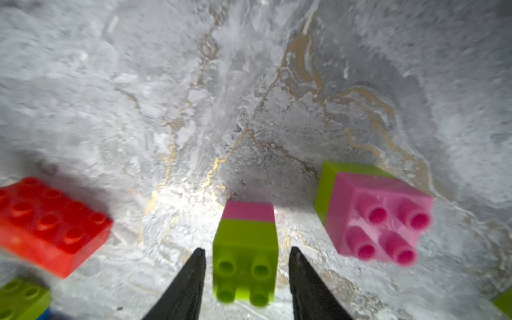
Sweeping your gaze from the left side of the picture, which of the lime brick @ (246, 247) or the pink brick @ (379, 217) would you notice earlier? the lime brick
If something is placed just right of the lime brick @ (246, 247) in the picture, is it on the side of the lime brick @ (246, 247) that faces the pink brick @ (379, 217)? yes
